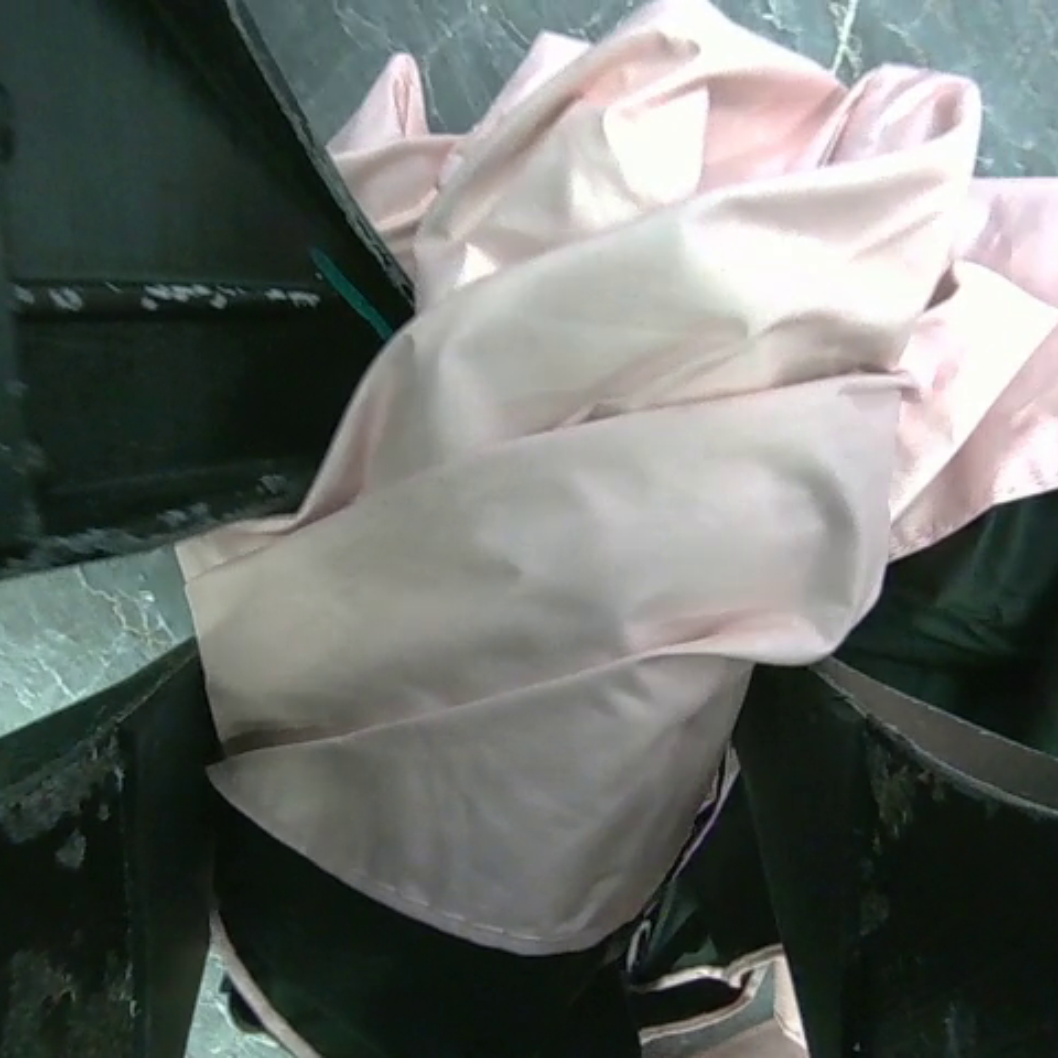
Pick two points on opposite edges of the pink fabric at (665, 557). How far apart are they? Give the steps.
Physical span ≈ 12.4 cm
Endpoints: (519, 950), (841, 87)
Apparent span = √((841 − 519)² + (950 − 87)²) = 921 px
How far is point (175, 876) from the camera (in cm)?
10.9
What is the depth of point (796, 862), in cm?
11.6
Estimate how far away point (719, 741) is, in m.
0.114
